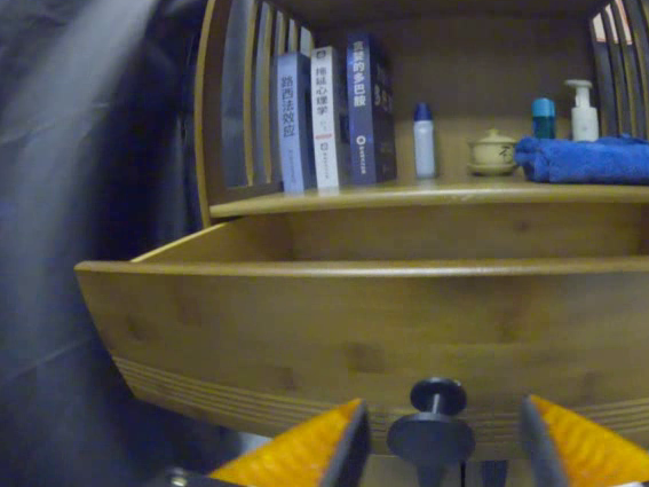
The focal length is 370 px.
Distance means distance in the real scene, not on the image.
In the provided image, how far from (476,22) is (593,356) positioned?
0.70 metres

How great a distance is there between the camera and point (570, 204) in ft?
1.21

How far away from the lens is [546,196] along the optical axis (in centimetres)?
28.5

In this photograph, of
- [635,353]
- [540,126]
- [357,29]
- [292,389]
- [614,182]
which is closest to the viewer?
[635,353]

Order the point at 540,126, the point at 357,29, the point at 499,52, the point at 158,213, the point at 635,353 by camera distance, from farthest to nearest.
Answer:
the point at 158,213 > the point at 357,29 > the point at 499,52 > the point at 540,126 > the point at 635,353

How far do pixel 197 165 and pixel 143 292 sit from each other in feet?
0.76

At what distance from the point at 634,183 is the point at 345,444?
0.39m

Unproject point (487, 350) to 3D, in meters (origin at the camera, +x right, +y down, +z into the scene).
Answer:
(0.067, 0.052, 0.142)

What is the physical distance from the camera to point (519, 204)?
1.289 ft

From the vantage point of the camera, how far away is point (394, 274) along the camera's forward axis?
0.15m

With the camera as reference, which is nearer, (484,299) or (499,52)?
(484,299)

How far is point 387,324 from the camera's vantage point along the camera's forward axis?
0.16m

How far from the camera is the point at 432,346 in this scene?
0.15 metres

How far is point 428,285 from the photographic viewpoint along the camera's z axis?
0.475ft

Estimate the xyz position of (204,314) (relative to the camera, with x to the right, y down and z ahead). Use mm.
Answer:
(-68, 42, 196)

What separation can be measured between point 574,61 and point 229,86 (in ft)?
2.39

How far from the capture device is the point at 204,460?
72.7 cm

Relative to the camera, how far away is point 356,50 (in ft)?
1.61

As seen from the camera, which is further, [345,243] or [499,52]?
[499,52]

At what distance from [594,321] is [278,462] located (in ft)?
0.44

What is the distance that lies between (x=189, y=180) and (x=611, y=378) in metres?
0.85

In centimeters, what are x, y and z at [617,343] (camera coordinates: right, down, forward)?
(12.2, 4.9, 11.8)
